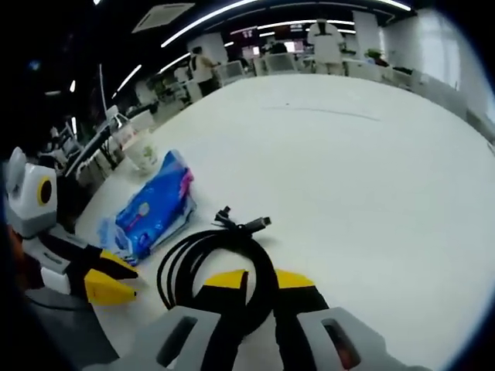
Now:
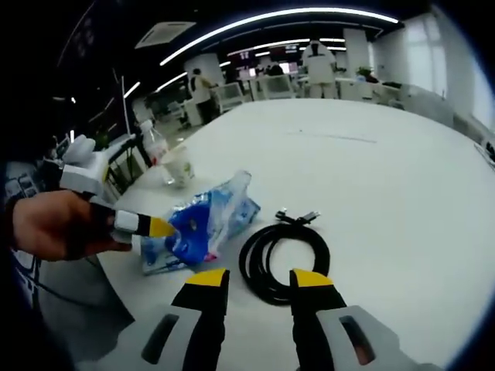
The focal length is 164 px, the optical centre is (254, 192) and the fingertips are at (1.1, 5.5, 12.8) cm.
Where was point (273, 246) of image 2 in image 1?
[204, 259]
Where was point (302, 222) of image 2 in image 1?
[245, 231]
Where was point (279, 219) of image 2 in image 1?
[219, 222]
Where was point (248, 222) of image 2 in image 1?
[184, 222]
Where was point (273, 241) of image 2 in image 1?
[204, 253]
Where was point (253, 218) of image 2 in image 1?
[190, 217]
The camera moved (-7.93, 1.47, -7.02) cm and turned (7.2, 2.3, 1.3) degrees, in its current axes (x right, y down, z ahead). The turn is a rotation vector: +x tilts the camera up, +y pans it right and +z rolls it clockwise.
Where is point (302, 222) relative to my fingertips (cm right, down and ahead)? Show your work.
In image 1: (245, 231)
Lens distortion: small
Corrected for the turn = (245, 231) rotated by (-7.2, -2.3, -1.3) degrees = (239, 254)
Shift in x = 239 − 302 = -63 px
Pixels from centre = 239 − 254 = -15 px
Depth = (focal length × move right − pixels from centre × move ahead) ÷ shift = (164 × (-7.93) − (-15) × (-7.02)) ÷ (-63) = (-1300.52 − 105.3) ÷ (-63) = -1405.82 ÷ (-63) = 22.3 cm
Right of the camera ≈ 6.6 cm
Down from the camera ≈ 4.2 cm
From the fingertips = (right, down, depth) − fingertips = (6.6, 4.2, 22.3) − (1.1, 5.5, 12.8) = (5.5, -1.3, 9.5) cm
If I closed now, would that point be between the fingertips? no
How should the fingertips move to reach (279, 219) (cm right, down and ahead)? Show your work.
In image 1: (219, 222)
Lens distortion: small
Corrected for the turn = (219, 222) rotated by (-7.2, -2.3, -1.3) degrees = (212, 245)
Shift in x = 212 − 279 = -67 px
Pixels from centre = 212 − 254 = -42 px
Depth = (focal length × move right − pixels from centre × move ahead) ÷ shift = (164 × (-7.93) − (-42) × (-7.02)) ÷ (-67) = (-1300.52 − 294.84) ÷ (-67) = -1595.36 ÷ (-67) = 23.8 cm
Right of the camera = (x − centre x) × depth ÷ focal length = (279 − 254) × 23.8 ÷ 164 = 3.6 cm
Down from the camera = (y − centre y) × depth ÷ focal length = (219 − 192) × 23.8 ÷ 164 = 3.9 cm
From the fingertips = (right, down, depth) − fingertips = (3.6, 3.9, 23.8) − (1.1, 5.5, 12.8) = (2.5, -1.6, 11.0) cm
If I closed now, would that point be between the fingertips? no
